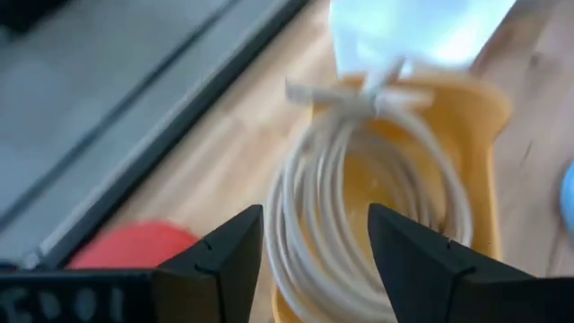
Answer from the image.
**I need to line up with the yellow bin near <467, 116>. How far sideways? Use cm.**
Roughly 12.9 centimetres to the right for the yellow bin near <467, 116>.

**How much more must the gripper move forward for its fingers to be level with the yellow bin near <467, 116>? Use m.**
Roughly 0.129 metres ahead of the tips.

